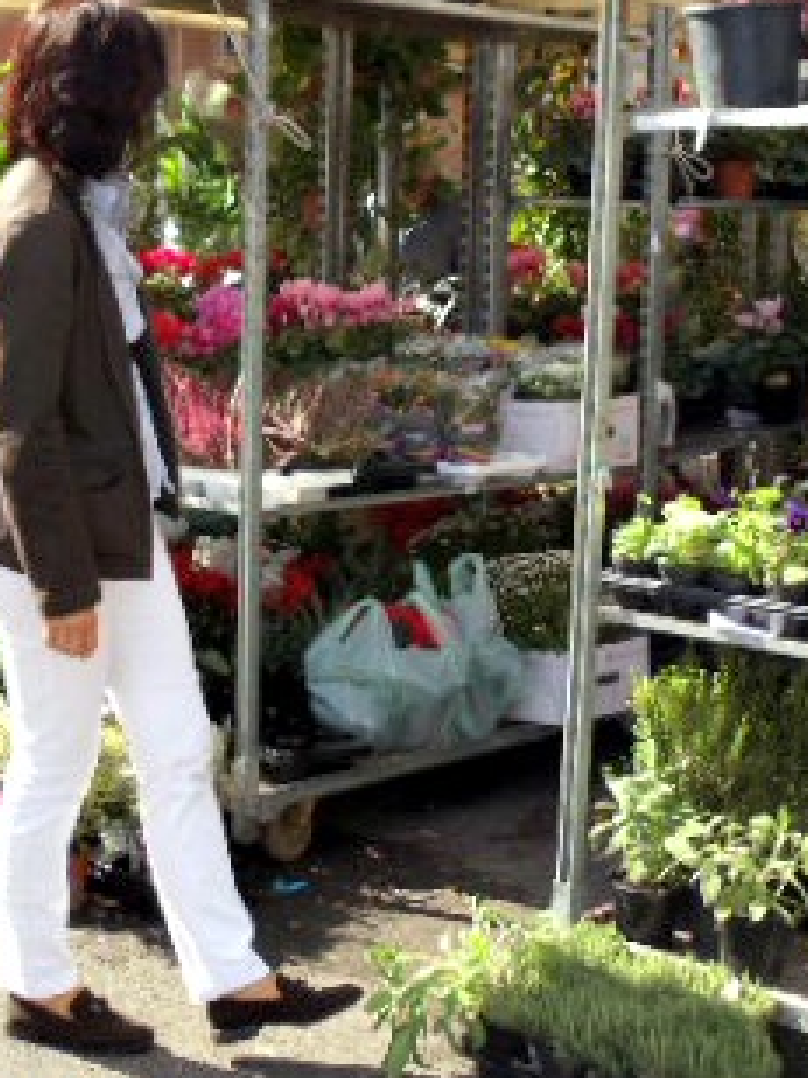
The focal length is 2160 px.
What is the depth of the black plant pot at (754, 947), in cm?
387.7
